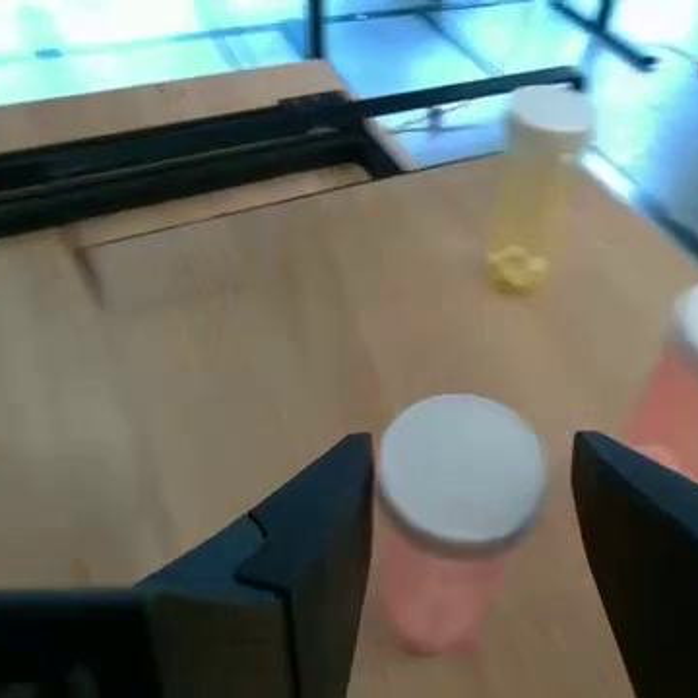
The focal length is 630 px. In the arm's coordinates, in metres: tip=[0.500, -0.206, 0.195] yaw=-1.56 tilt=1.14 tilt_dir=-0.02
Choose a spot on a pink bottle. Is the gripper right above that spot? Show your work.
Pink bottle: pixel (460, 468)
Going straight down, the gripper lands at: (484, 455)
Offset right in the image ≈ -0.006 m
Offset up in the image ≈ -0.009 m
Image right, in the arm's axes = (cos(yaw), sin(yaw)) = (cos(-1.56), sin(-1.56)) = (0.011, -1.000)
Image up, in the arm's axes = (-sin(yaw), cos(yaw)) = (1.000, 0.011)
Move = offset right × image right + offset up × image up = -0.006 × (0.011, -1.000) + (-0.009) × (1.000, 0.011) = (-0.009, 0.006) m
New position = tip + move = (0.500, -0.206) + (-0.009, 0.006) = (0.491, -0.200) m
Distance to move = √((-0.009)² + 0.006²) = 0.011 m
Lined up (within 0.02 m)? 0.011 < 0.02, so yes
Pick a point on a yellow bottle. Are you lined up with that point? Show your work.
Yellow bottle: pixel (551, 117)
Going straight down, the gripper lands at: (484, 455)
Offset right in the image ≈ 0.023 m
Offset up in the image ≈ 0.101 m
Image right, in the arm's axes = (cos(yaw), sin(yaw)) = (cos(-1.56), sin(-1.56)) = (0.011, -1.000)
Image up, in the arm's axes = (-sin(yaw), cos(yaw)) = (1.000, 0.011)
Move = offset right × image right + offset up × image up = 0.023 × (0.011, -1.000) + 0.101 × (1.000, 0.011) = (0.101, -0.022) m
New position = tip + move = (0.500, -0.206) + (0.101, -0.022) = (0.601, -0.228) m
Distance to move = √(0.101² + (-0.022)²) = 0.103 m
Lined up (within 0.02 m)? 0.103 ≥ 0.02, so no
